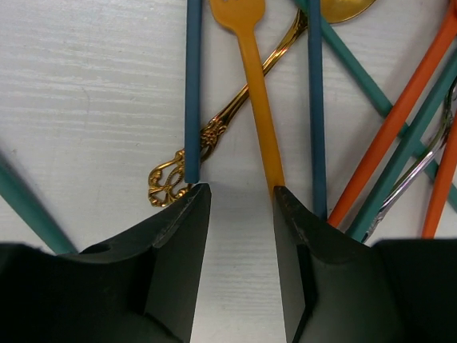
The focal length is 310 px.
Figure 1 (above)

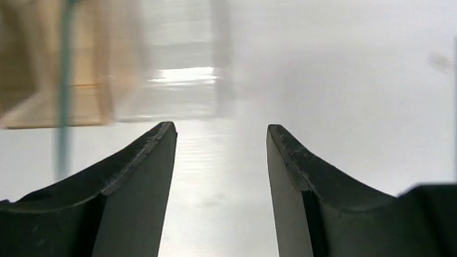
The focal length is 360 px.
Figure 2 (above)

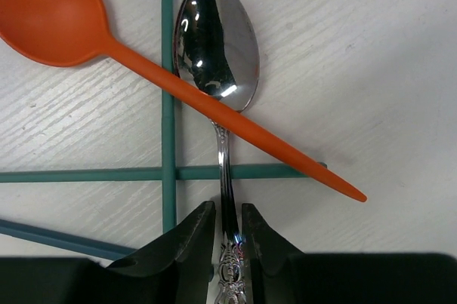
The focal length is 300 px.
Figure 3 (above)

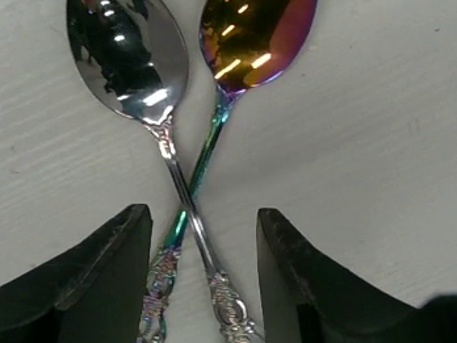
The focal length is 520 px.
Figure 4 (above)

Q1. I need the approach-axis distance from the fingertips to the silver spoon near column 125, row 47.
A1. 1.7 in

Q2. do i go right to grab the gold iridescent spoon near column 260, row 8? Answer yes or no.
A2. Yes

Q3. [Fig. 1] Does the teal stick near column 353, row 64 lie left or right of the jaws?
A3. Right

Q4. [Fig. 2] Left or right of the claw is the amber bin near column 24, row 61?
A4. Left

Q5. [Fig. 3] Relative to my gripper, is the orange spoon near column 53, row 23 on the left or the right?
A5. Left

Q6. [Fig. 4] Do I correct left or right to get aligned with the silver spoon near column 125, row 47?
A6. Left

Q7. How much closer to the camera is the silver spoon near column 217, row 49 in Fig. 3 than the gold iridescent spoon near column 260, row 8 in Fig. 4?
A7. 1.4 in

